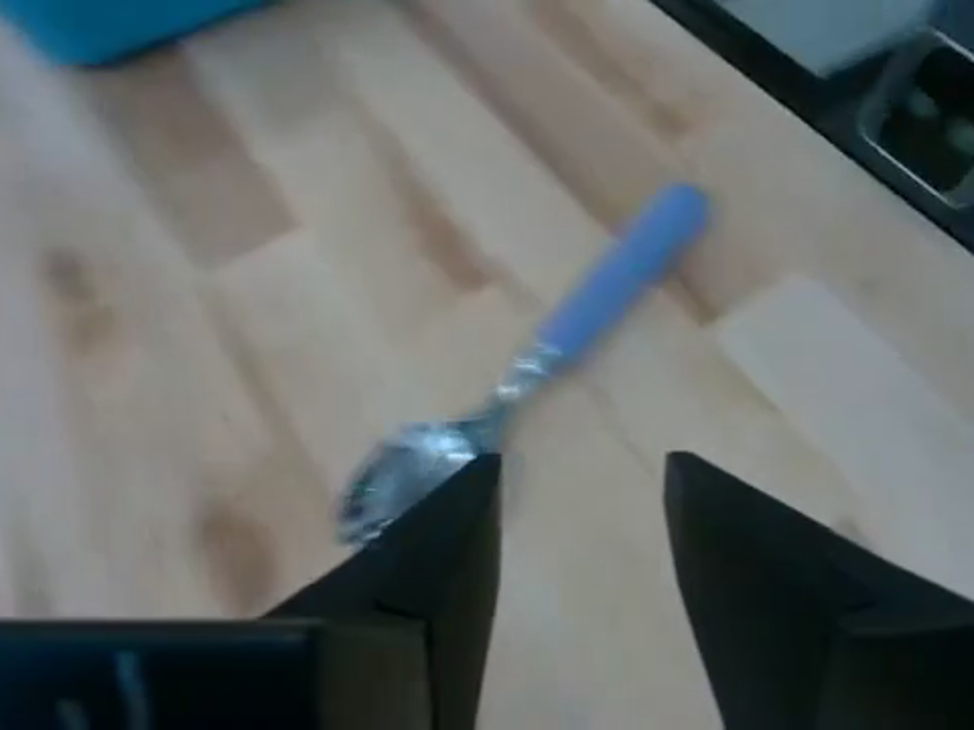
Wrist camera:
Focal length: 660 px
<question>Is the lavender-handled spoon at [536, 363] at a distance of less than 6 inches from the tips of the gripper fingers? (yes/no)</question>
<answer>yes</answer>
